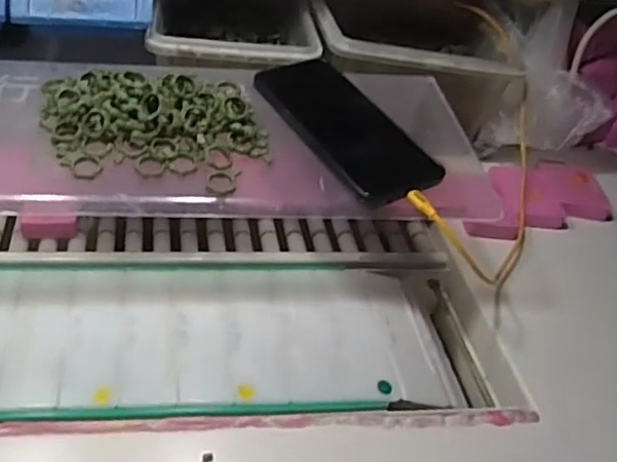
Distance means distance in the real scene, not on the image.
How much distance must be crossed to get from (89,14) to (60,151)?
0.150 meters

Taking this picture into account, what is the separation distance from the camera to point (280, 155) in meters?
0.452

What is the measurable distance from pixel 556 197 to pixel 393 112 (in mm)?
180

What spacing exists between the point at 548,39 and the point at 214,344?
45.5cm

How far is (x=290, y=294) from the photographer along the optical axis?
0.482 meters

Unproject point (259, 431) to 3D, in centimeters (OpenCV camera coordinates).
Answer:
(-3.4, 12.8, 41.1)

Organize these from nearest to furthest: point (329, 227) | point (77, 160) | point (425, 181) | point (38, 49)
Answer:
point (77, 160), point (425, 181), point (329, 227), point (38, 49)

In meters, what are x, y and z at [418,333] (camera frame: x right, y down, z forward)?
(0.080, 0.075, 0.491)

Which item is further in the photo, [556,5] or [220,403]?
[556,5]

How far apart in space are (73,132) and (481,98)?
41.1 cm

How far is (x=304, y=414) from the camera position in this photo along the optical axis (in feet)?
1.400

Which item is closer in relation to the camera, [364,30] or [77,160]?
[77,160]

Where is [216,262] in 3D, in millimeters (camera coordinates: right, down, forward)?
(-76, 25, 492)

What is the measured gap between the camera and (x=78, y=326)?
41.9cm

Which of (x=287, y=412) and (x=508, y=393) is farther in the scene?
(x=508, y=393)

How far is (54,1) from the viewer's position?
1.549 feet

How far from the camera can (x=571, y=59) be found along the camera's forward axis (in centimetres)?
64.1

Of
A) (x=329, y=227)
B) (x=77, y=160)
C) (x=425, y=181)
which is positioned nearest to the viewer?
(x=77, y=160)

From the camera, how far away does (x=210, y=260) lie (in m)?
0.495

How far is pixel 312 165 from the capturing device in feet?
1.483

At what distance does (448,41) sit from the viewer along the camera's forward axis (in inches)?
26.43

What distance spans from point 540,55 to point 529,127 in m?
0.075

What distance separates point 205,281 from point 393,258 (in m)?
0.165
